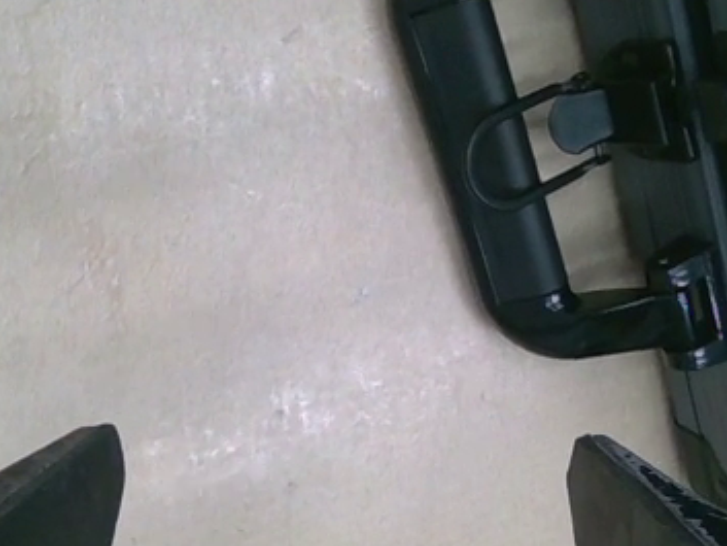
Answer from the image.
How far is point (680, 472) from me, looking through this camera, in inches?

13.0

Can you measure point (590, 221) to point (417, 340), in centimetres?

7.0

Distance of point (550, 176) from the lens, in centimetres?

27.6

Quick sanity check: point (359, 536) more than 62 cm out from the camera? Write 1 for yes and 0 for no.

0

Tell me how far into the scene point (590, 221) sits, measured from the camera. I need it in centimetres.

29.1

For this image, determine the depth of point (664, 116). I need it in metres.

0.233

